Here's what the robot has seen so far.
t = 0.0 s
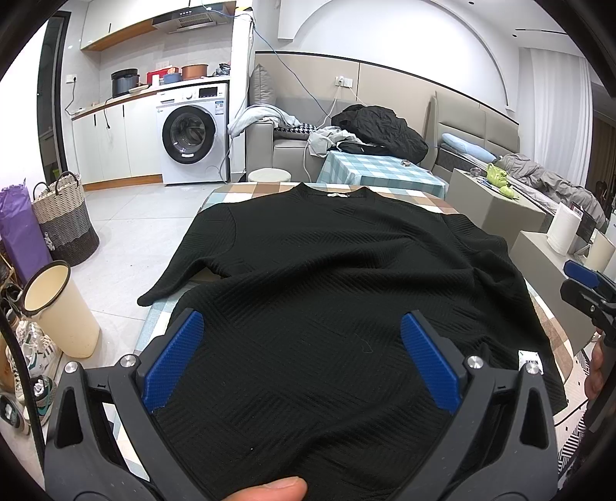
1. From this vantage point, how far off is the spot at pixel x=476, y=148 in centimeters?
227
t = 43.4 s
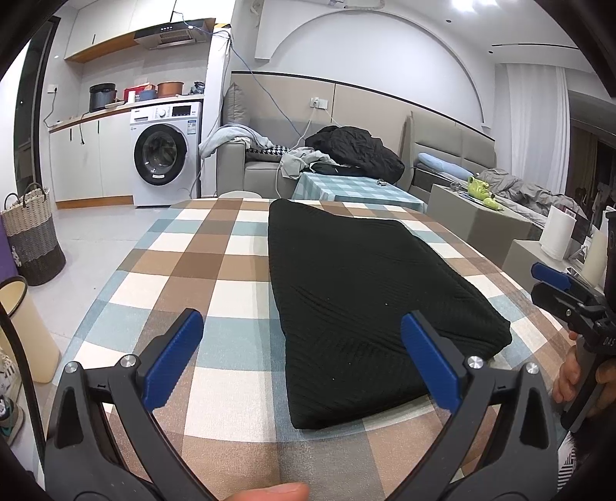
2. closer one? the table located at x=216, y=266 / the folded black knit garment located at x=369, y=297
folded black knit garment
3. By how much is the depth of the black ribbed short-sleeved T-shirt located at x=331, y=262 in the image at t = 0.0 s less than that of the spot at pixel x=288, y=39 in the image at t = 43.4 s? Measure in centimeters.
164
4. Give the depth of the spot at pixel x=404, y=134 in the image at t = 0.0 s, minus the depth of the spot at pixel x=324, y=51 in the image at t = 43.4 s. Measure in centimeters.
-37
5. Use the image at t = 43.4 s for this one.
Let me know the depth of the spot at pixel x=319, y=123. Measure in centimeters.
252
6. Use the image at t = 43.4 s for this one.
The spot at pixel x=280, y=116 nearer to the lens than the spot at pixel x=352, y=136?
nope
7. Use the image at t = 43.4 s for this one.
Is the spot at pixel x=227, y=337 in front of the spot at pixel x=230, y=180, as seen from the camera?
yep
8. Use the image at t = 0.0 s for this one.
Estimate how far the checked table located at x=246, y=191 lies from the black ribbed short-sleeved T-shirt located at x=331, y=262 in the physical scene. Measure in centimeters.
42
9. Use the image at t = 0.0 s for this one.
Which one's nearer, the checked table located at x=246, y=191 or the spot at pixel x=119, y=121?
checked table located at x=246, y=191
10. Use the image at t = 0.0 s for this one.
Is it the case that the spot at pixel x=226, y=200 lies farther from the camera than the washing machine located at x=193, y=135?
nope
